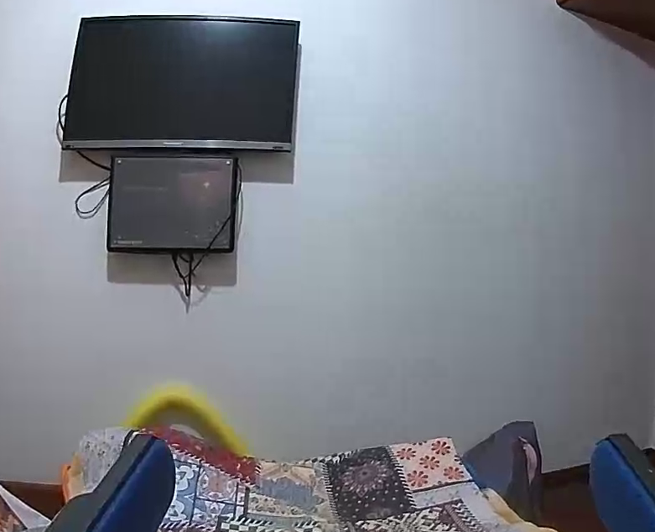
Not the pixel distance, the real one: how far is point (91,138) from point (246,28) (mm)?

578

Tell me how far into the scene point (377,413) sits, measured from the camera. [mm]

1690

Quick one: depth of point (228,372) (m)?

1.588

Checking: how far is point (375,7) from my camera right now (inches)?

64.6

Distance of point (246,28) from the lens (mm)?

1491

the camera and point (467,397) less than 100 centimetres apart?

No.

